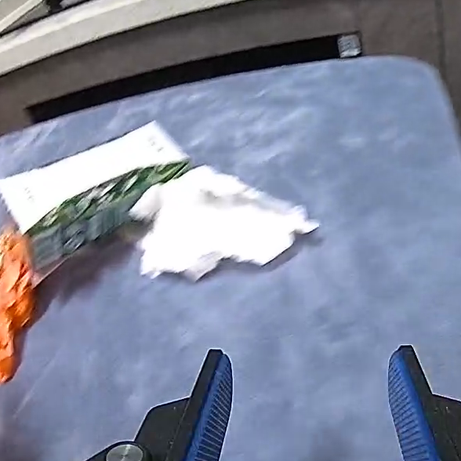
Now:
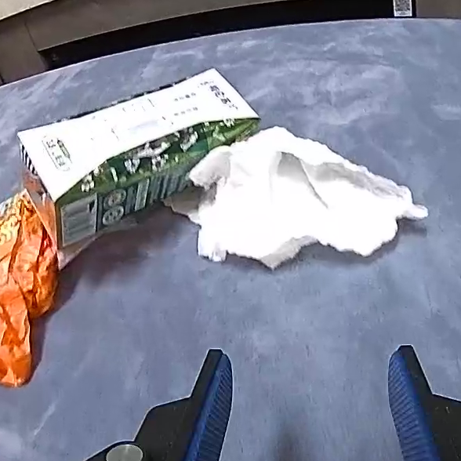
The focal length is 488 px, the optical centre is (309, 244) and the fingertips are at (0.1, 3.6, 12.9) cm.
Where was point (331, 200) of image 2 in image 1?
[240, 222]
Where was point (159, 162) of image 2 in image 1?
[106, 200]
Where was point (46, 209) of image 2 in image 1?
[22, 241]
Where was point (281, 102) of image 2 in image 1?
[217, 145]
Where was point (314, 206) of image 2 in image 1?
[229, 228]
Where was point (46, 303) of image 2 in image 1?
[25, 316]
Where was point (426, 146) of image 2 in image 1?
[331, 173]
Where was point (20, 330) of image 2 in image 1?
[4, 337]
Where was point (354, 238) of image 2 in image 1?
[257, 252]
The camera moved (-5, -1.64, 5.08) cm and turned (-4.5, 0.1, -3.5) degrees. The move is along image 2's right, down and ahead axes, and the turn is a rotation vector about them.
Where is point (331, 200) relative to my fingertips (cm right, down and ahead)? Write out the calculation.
Match in image 1: (240, 222)
Lens distortion: small
With the camera's turn undone = (240, 222) rotated by (4.5, -0.1, 3.5) degrees = (241, 179)
Shift in x = 241 - 331 = -90 px
Pixels from centre = 241 - 309 = -68 px
Depth = (focal length · move right - pixels from centre · move ahead) / shift = (488 · (-5) - (-68) · 5.08) / (-90) = (-2440 - (-345.44)) / (-90) = -2094.56 / (-90) = 23.3 cm
Right of the camera = (x - centre x) · depth / focal length = (331 - 309) · 23.3 / 488 = 1.1 cm
Down from the camera = (y - centre y) · depth / focal length = (200 - 244) · 23.3 / 488 = -2.1 cm
Offset = (right, down, depth) - fingertips = (1.1, -2.1, 23.3) - (0.1, 3.6, 12.9) = (1.0, -5.7, 10.4) cm
Between the fingers? no
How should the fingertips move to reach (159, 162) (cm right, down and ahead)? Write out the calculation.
Match in image 1: (106, 200)
Lens distortion: too large to triangulate
Estimated depth ≈ 22.0 cm
Right of the camera ≈ -7.1 cm
Down from the camera ≈ -3.9 cm
Offset = (right, down, depth) - fingertips = (-7.1, -3.9, 22.0) - (0.1, 3.6, 12.9) = (-7.2, -7.5, 9.1) cm
Between the fingers? no
